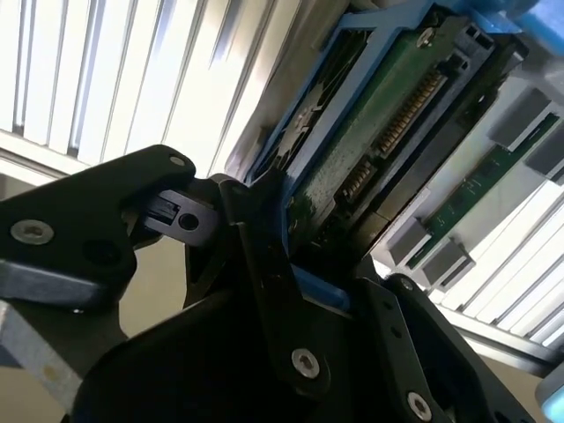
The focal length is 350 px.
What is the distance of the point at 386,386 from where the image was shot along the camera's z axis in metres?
0.07

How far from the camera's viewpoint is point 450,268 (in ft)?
0.89

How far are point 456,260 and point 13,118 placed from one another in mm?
359

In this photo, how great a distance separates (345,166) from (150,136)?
200 mm

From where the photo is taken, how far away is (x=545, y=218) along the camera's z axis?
0.28 m

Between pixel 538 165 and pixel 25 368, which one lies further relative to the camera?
pixel 538 165

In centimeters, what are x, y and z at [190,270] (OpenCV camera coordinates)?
(-2.7, 1.8, 10.6)

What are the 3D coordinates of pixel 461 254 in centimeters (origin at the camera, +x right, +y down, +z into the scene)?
(14.0, 3.4, 26.8)

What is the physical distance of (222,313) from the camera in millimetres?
77

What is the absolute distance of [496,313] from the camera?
0.33 m

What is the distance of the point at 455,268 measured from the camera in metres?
0.27

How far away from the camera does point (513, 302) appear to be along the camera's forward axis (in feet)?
1.05

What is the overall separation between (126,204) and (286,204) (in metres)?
0.06

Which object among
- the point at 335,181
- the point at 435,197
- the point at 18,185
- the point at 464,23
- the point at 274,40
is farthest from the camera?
the point at 18,185

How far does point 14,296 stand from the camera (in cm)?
6.2

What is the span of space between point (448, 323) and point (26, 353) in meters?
0.11

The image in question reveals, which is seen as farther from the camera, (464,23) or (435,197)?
(435,197)

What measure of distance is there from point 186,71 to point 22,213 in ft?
0.65

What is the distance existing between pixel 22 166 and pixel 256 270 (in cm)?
29.0

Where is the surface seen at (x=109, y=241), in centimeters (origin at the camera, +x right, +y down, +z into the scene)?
(-3.6, 0.7, 7.4)

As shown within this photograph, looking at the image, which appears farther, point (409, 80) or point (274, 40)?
point (274, 40)

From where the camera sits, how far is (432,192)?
260 millimetres

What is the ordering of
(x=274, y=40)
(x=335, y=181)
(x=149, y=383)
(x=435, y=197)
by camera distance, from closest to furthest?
(x=149, y=383) → (x=335, y=181) → (x=274, y=40) → (x=435, y=197)
